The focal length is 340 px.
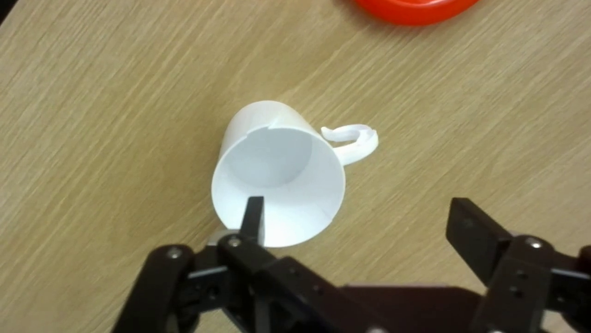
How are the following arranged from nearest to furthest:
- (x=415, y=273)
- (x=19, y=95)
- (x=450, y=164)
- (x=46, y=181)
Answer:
(x=19, y=95)
(x=46, y=181)
(x=450, y=164)
(x=415, y=273)

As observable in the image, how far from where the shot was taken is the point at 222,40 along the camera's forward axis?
0.227 metres

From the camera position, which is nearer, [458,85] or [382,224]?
[458,85]

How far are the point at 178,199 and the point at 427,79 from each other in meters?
0.213

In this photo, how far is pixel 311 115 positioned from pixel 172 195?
0.407 ft

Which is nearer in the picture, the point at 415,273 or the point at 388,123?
the point at 388,123

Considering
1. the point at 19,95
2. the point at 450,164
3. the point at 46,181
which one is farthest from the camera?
the point at 450,164

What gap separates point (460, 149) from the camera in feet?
0.932

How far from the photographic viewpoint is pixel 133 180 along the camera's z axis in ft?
0.838

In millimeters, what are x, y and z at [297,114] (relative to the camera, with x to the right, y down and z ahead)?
(1, -36, 226)

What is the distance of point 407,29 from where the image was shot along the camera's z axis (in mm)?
241

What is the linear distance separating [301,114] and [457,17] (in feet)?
0.431

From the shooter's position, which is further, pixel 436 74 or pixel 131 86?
pixel 436 74

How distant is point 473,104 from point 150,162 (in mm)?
255

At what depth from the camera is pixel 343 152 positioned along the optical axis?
0.630 feet

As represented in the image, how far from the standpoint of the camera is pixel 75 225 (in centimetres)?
26.3

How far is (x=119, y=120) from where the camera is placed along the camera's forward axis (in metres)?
0.237

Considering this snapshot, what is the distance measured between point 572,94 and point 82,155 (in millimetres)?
386

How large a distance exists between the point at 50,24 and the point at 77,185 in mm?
110

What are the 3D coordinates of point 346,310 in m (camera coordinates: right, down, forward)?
(0.012, 0.032, 0.076)

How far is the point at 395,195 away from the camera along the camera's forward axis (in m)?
0.293

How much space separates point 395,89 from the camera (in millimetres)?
257

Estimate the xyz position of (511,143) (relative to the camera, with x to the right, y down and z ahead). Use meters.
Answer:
(0.184, -0.021, 0.289)
